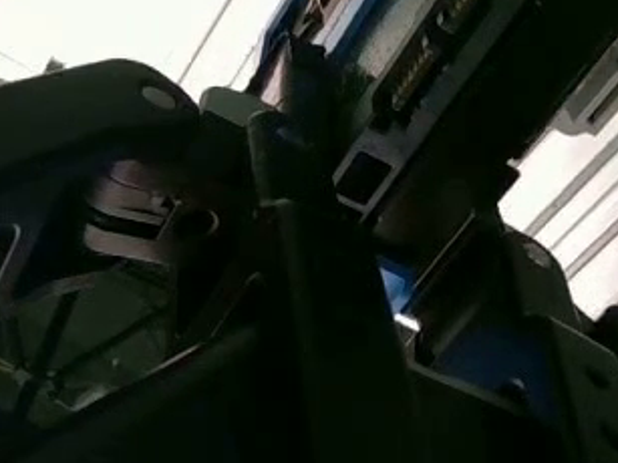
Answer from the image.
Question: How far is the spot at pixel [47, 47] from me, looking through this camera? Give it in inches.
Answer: 16.4

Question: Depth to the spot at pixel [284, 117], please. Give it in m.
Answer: 0.121

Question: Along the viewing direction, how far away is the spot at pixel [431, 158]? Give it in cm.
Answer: 12.3

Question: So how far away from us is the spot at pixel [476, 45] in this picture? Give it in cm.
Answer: 11.3

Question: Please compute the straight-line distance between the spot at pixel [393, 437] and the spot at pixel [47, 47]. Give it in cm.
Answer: 39.0

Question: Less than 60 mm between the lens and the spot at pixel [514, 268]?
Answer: No.

